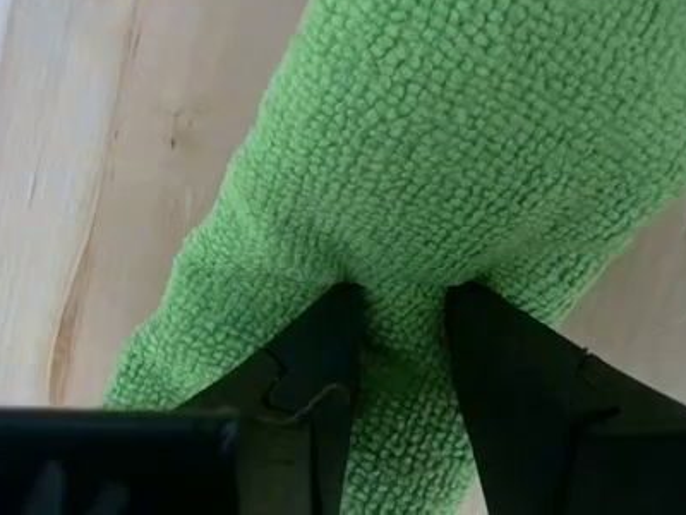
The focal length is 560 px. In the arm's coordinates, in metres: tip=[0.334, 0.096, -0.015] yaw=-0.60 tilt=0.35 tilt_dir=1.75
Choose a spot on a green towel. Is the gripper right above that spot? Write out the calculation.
Green towel: pixel (530, 31)
Spot straight below the gripper: (406, 308)
Offset right in the image ≈ 0.022 m
Offset up in the image ≈ 0.049 m
Image right, in the arm's axes = (cos(yaw), sin(yaw)) = (cos(-0.60), sin(-0.60)) = (0.825, -0.565)
Image up, in the arm's axes = (-sin(yaw), cos(yaw)) = (0.565, 0.825)
Move = offset right × image right + offset up × image up = 0.022 × (0.825, -0.565) + 0.049 × (0.565, 0.825) = (0.046, 0.028) m
Target = tip + move = (0.334, 0.096) + (0.046, 0.028) = (0.380, 0.124) m
Length of the move = √(0.046² + 0.028²) = 0.054 m
Lined up (within 0.02 m)? 0.054 ≥ 0.02, so no
